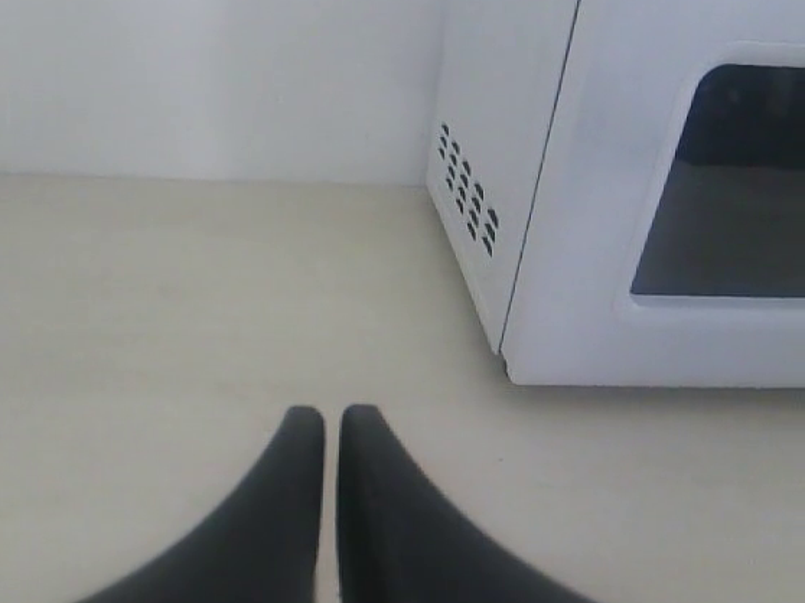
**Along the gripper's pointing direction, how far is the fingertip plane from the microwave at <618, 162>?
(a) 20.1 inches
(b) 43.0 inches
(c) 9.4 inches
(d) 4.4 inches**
(c)

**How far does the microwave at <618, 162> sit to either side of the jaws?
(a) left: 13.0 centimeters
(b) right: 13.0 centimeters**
(b)

